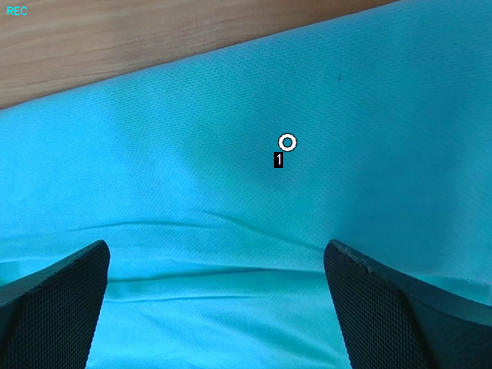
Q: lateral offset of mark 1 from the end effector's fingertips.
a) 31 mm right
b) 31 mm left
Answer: a)
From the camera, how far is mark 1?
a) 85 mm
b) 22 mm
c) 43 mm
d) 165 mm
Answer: d)
